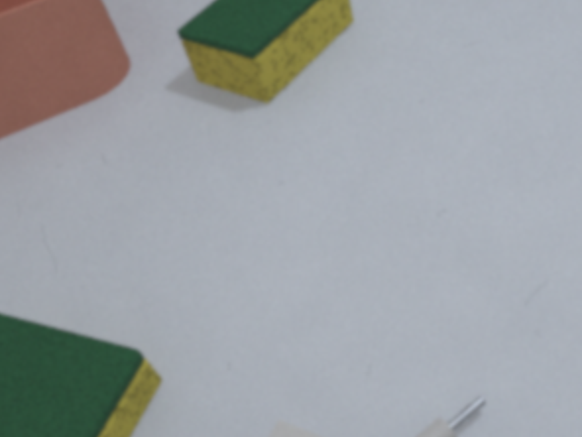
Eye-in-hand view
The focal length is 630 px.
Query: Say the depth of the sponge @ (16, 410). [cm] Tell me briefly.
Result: 24.8 cm, roughly.
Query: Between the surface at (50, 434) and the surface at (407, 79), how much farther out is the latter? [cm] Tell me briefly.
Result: My estimate is 13.7 cm.
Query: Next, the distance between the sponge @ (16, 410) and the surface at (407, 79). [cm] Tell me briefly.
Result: Somewhere around 26.7 cm.
